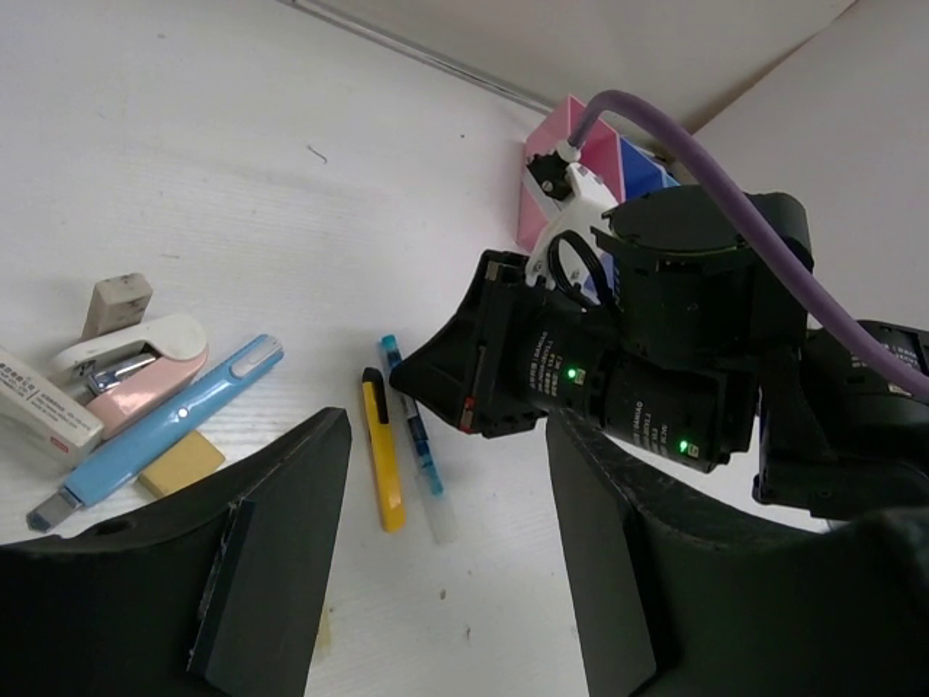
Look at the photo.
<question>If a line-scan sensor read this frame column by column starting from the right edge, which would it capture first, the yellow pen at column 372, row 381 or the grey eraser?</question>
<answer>the yellow pen</answer>
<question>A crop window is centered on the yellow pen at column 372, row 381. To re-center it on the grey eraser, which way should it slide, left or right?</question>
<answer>left</answer>
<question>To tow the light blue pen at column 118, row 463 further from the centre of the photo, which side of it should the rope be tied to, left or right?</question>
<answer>left</answer>
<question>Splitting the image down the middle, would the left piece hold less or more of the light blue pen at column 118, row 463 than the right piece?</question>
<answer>more</answer>
